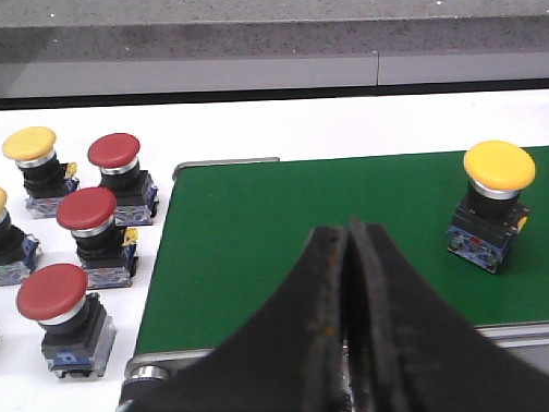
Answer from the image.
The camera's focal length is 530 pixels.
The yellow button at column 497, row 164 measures thirty-seven millimetres across.
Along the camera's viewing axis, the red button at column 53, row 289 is three hundred fourteen millimetres out.
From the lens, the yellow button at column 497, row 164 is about two hundred ninety-five millimetres away.
